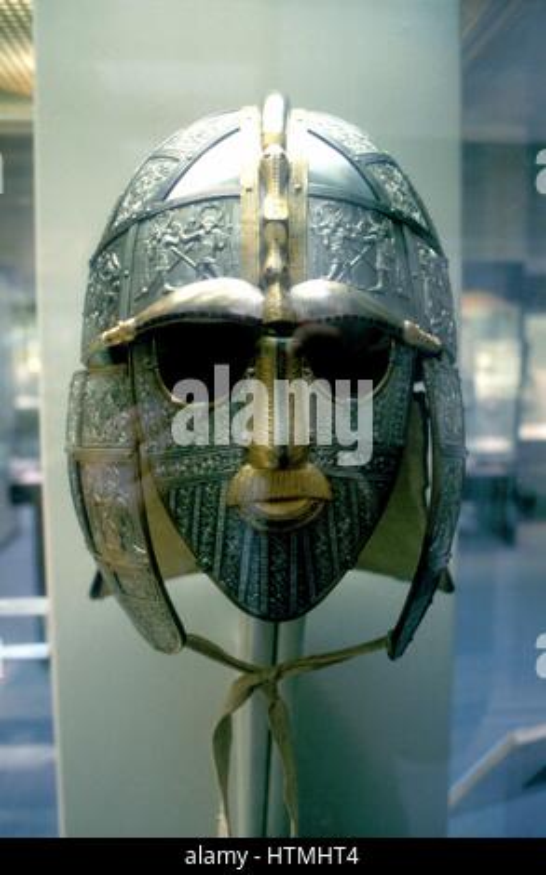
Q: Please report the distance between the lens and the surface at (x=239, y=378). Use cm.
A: ~70.0 cm
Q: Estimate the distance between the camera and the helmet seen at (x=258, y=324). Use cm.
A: ~67.8 cm
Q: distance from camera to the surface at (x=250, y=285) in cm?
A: ~68.0 cm
